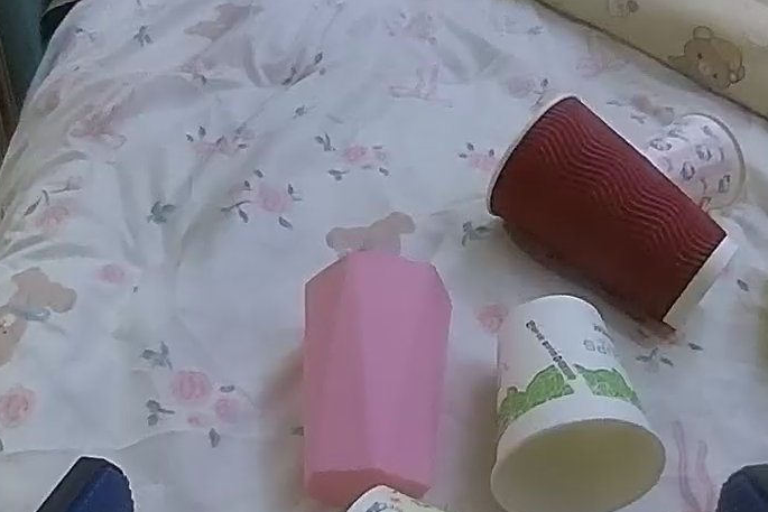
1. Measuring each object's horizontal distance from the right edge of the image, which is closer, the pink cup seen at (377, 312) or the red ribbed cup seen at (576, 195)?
The red ribbed cup.
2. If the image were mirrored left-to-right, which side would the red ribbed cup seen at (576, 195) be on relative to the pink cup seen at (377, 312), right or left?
Left.
